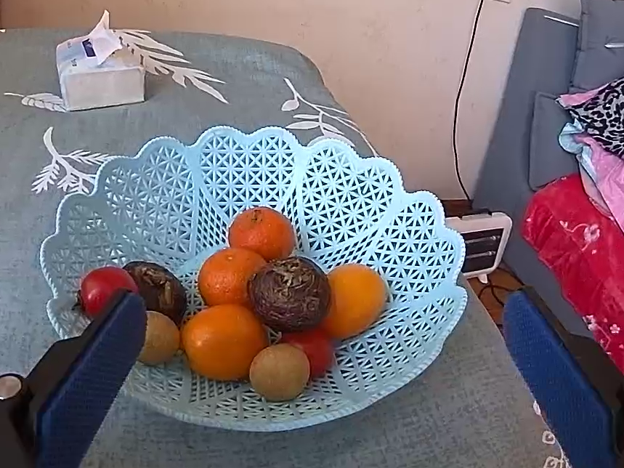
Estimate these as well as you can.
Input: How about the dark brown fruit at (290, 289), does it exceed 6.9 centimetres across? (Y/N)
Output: N
